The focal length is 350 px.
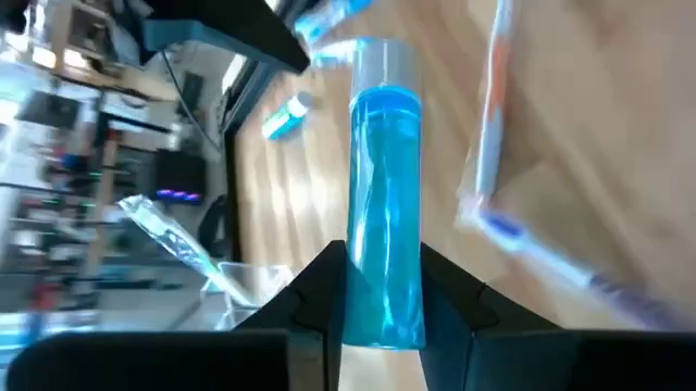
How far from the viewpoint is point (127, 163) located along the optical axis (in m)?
3.40

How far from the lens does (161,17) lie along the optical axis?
166mm

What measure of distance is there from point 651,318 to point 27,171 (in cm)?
430.5

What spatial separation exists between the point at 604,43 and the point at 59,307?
4120 mm

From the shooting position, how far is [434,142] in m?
0.27

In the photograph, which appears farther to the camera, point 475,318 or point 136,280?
point 136,280

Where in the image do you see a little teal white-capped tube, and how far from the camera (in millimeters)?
(383, 196), 89 millimeters

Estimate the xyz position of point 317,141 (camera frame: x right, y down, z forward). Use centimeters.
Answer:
(-3.9, -6.6, 41.0)

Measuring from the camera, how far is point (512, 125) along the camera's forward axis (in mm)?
221

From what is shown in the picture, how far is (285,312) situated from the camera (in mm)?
63

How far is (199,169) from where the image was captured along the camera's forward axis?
10.483ft

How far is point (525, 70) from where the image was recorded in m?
0.22

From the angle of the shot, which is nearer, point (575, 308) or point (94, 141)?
point (575, 308)

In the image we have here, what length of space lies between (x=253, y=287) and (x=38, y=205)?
12.647 ft

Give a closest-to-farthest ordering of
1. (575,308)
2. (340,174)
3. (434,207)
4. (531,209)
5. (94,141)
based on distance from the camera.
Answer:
(575,308) → (531,209) → (434,207) → (340,174) → (94,141)

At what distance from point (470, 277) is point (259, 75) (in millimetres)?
533

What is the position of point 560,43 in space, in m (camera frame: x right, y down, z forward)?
(0.124, -0.091, 0.205)

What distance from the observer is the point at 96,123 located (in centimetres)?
344.0
